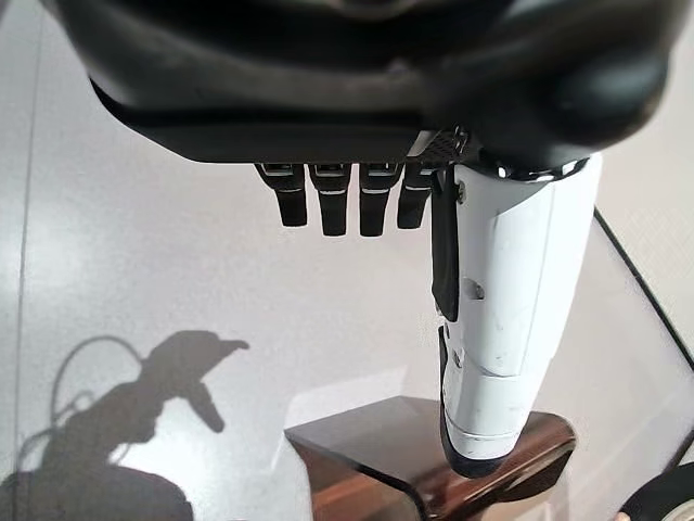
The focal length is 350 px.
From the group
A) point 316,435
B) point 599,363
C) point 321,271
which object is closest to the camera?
point 316,435

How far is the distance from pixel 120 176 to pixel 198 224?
16.3cm

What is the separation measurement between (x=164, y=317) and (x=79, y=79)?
0.532 m

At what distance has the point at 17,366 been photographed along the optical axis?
1.590 feet

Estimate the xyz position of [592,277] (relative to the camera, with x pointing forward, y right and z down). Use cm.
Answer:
(138.3, 93.6, 8.6)

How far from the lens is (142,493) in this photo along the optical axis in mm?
489

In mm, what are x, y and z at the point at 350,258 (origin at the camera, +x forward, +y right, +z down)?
(841, -12, 8)

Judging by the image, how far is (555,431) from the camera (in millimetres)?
450

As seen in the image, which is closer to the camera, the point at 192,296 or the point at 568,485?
the point at 192,296

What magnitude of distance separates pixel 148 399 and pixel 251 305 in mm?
220

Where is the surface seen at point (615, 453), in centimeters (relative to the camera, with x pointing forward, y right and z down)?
(101.5, 75.7, 57.5)

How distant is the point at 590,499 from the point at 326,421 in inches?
30.86

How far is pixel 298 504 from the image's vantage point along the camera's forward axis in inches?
22.53

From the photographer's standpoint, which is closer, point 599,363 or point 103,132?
point 103,132

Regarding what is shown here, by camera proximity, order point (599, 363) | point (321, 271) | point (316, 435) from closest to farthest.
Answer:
1. point (316, 435)
2. point (321, 271)
3. point (599, 363)

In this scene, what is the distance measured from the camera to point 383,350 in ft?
2.539

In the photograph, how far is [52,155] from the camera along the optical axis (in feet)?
2.058

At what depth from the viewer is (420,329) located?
84.7 cm

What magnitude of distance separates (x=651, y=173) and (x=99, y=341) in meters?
2.028

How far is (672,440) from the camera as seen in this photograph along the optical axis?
117.8 cm

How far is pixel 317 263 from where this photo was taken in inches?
31.09

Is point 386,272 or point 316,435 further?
point 386,272

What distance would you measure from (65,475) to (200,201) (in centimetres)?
48.3
